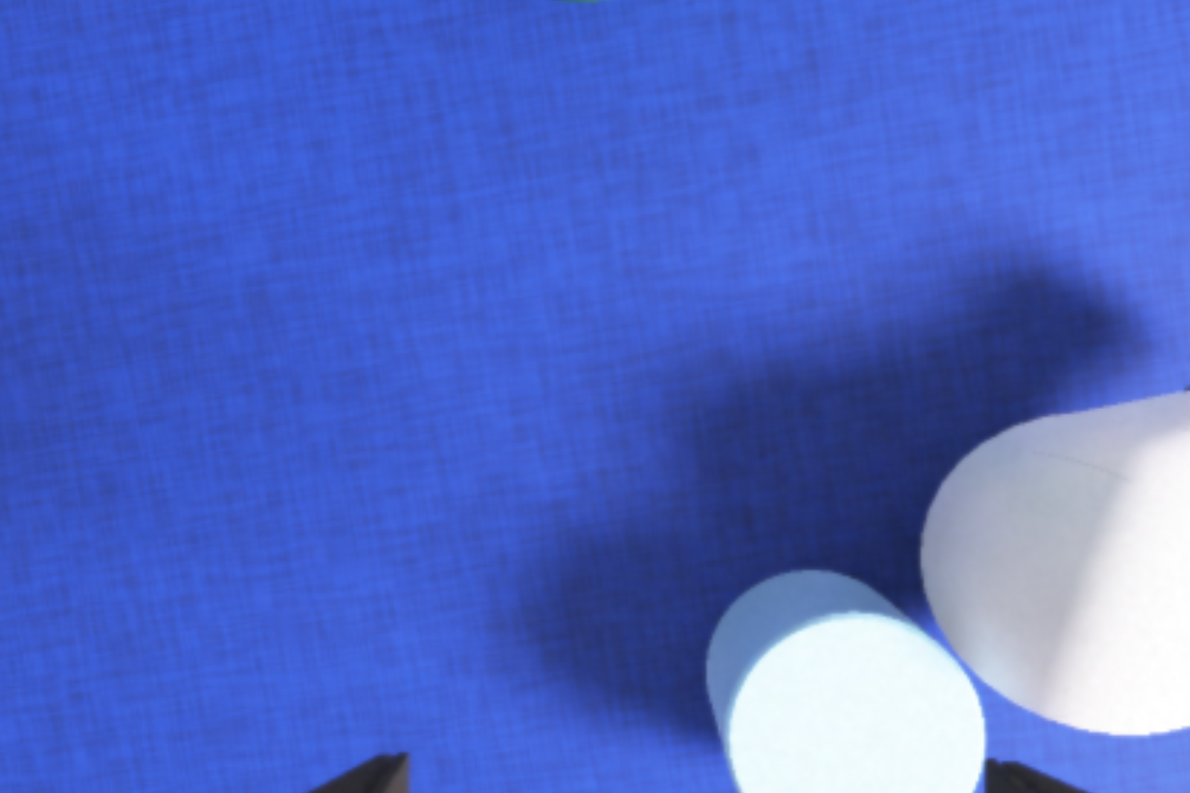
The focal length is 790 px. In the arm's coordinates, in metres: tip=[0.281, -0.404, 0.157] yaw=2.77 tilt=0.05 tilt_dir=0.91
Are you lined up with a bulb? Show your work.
Bulb: at (1168, 522)
Where the gripper would land: (666, 628)
Gap right in the image ~ 0.070 m
Gap up in the image ~ 0.033 m
Image right, in the arm's axes = (cos(yaw), sin(yaw)) = (cos(2.77), sin(2.77)) = (-0.932, 0.363)
Image up, in the arm's axes = (-sin(yaw), cos(yaw)) = (-0.363, -0.932)
Move = gap right * image right + gap up * image up = 0.070 * (-0.932, 0.363) + 0.033 * (-0.363, -0.932) = (-0.077, -0.005) m
Target = tip + move = (0.281, -0.404) + (-0.077, -0.005) = (0.204, -0.409) m
Distance to move = sqrt((-0.077)**2 + (-0.005)**2) = 0.077 m
Lined up (within 0.02 m)? 0.077 >= 0.02, so no
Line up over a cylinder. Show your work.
Cylinder: at (841, 719)
Where the gripper would land: (666, 628)
Gap right in the image ~ 0.029 m
Gap up in the image ~ -0.005 m
Image right, in the arm's axes = (cos(yaw), sin(yaw)) = (cos(2.77), sin(2.77)) = (-0.932, 0.363)
Image up, in the arm's axes = (-sin(yaw), cos(yaw)) = (-0.363, -0.932)
Move = gap right * image right + gap up * image up = 0.029 * (-0.932, 0.363) + (-0.005) * (-0.363, -0.932) = (-0.025, 0.015) m
Target = tip + move = (0.281, -0.404) + (-0.025, 0.015) = (0.256, -0.389) m
Distance to move = sqrt((-0.025)**2 + 0.015**2) = 0.029 m
Lined up before moving (within 0.02 m)? 0.029 >= 0.02, so no
